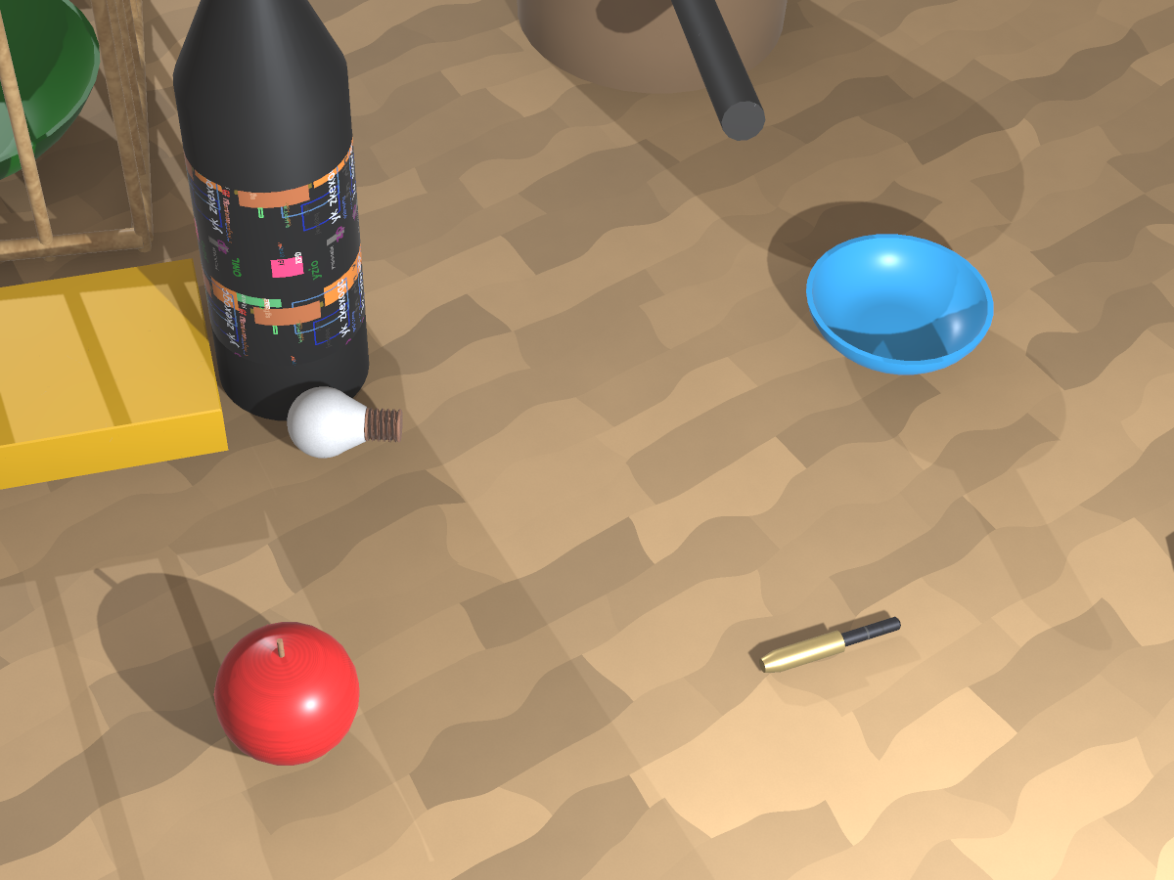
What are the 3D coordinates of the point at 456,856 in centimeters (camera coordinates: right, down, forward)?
(-5.4, 17.3, 81.1)

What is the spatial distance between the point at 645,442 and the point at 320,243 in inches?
7.55

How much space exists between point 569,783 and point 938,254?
1.207ft

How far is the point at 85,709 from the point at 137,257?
0.945ft

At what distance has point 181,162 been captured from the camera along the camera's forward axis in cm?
109.5

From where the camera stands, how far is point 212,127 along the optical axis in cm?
83.4

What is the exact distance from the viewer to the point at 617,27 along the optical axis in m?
1.117

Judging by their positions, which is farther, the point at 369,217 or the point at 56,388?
the point at 369,217

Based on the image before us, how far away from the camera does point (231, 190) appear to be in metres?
0.857

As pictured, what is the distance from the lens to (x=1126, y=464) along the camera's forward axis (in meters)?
0.967

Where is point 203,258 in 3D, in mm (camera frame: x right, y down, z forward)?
(-180, -85, 914)

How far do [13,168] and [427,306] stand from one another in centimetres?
23.4

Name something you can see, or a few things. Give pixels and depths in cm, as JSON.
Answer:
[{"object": "plug", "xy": [823, 646], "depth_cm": 87.6}, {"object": "bulb", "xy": [338, 422], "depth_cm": 93.0}]

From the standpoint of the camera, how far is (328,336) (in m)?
0.935

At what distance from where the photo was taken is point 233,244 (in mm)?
883

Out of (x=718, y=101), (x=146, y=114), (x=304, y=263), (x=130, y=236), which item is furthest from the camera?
(x=146, y=114)

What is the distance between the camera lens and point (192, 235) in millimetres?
1055

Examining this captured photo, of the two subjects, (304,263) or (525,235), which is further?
(525,235)
